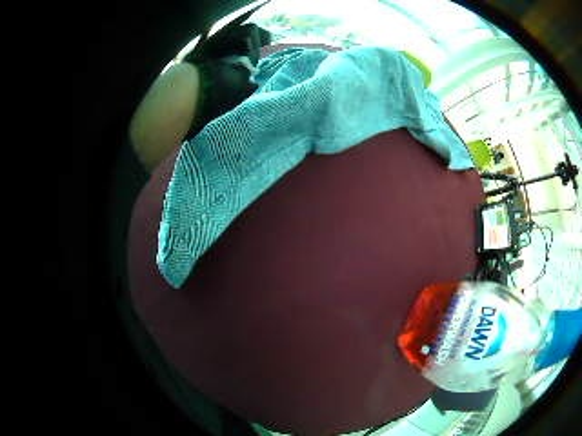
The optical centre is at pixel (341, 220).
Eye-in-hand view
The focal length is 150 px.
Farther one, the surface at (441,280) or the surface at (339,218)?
the surface at (441,280)

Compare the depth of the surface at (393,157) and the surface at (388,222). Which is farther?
the surface at (393,157)

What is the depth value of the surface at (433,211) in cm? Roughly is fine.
18 cm

